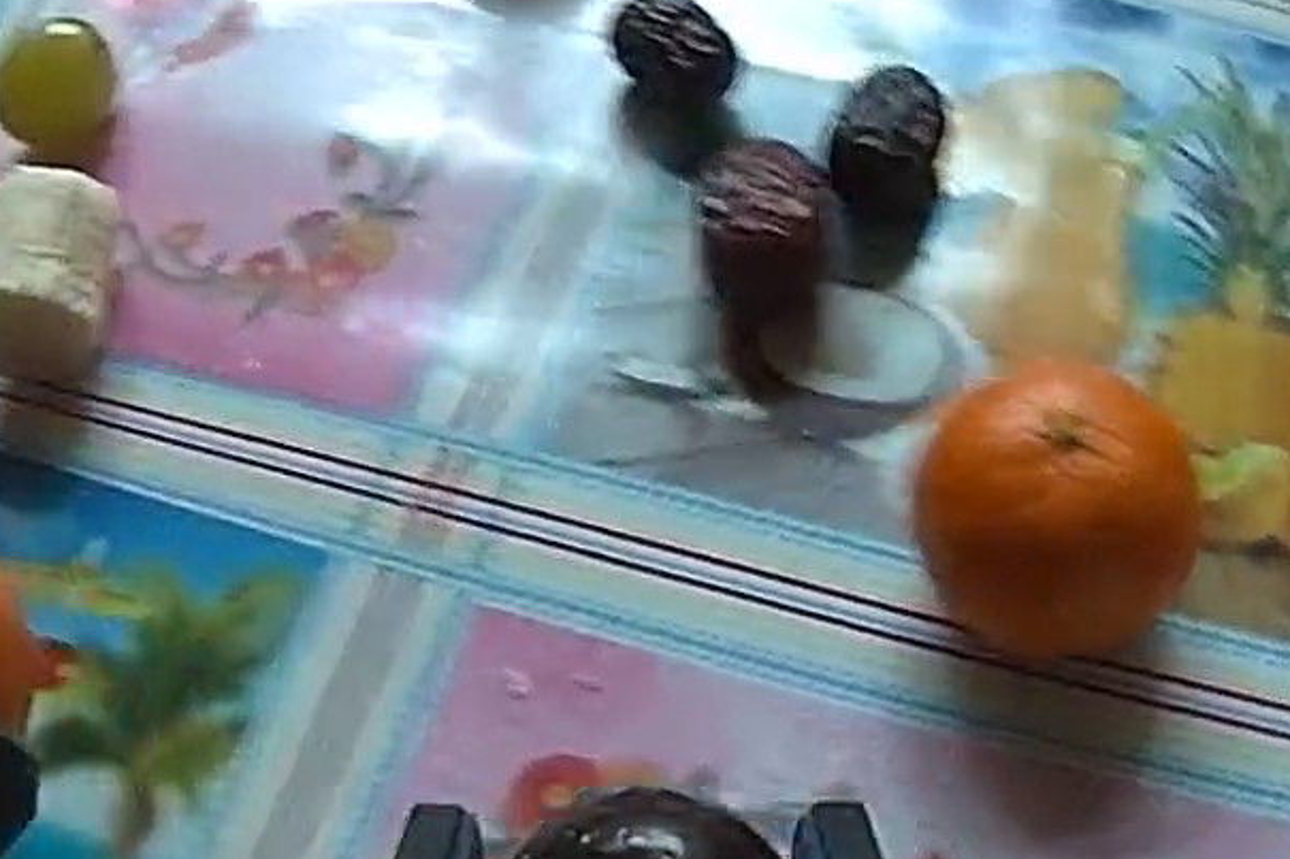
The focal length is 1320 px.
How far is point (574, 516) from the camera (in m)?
0.179
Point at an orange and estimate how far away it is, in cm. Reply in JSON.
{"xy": [1050, 487], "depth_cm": 14.1}
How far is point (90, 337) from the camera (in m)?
0.194
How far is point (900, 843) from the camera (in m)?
0.153
